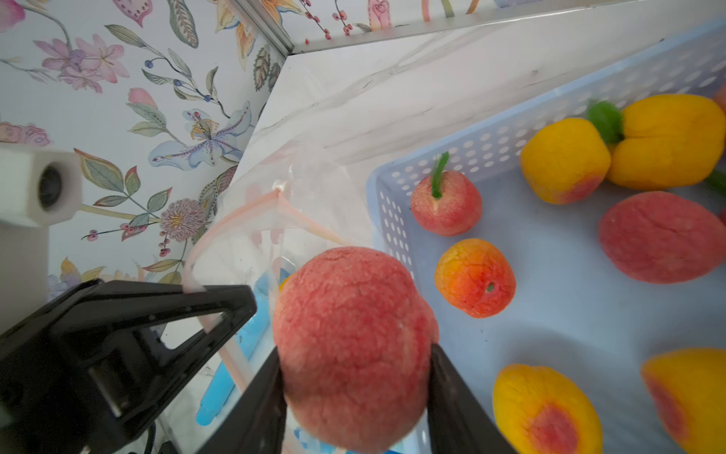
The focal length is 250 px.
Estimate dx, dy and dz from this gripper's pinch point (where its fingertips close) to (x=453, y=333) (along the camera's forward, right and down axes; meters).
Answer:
(0.159, 0.099, 0.058)

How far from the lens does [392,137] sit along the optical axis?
1.201ft

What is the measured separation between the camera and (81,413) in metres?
0.110

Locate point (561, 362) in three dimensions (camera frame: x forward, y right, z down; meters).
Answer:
(0.208, 0.170, 0.111)

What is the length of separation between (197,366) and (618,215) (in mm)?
294

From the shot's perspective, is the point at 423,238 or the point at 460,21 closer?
the point at 423,238

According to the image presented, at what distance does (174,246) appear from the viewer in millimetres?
564

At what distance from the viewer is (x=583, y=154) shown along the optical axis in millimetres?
188

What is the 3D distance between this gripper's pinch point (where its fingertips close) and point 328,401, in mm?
23

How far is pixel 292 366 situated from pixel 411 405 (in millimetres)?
37

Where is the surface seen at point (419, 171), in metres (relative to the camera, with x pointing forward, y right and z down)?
(0.264, 0.068, -0.045)

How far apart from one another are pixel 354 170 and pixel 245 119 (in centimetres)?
38.4

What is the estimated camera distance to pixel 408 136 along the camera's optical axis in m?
0.352

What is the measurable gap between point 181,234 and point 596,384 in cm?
69.1

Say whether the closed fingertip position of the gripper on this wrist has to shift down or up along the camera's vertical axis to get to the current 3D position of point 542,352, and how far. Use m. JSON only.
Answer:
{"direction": "down", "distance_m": 0.056}

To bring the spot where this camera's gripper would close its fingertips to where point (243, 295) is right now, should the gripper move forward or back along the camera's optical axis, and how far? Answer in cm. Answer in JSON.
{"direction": "forward", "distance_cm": 5.2}

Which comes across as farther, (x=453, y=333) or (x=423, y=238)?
(x=423, y=238)

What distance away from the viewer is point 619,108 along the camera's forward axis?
0.669 feet

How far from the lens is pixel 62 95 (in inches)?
15.64

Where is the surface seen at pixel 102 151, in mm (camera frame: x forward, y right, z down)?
(444, -441, -107)

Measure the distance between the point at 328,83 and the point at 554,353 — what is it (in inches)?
18.99

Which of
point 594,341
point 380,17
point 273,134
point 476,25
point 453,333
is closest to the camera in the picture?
point 594,341

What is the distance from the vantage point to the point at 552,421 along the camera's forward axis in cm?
16.3

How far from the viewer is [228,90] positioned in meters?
0.573

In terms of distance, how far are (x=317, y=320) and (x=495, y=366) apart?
22.7cm

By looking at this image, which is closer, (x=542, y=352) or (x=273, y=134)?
(x=542, y=352)

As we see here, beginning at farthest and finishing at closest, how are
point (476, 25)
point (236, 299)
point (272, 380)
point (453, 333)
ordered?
point (476, 25) → point (453, 333) → point (236, 299) → point (272, 380)
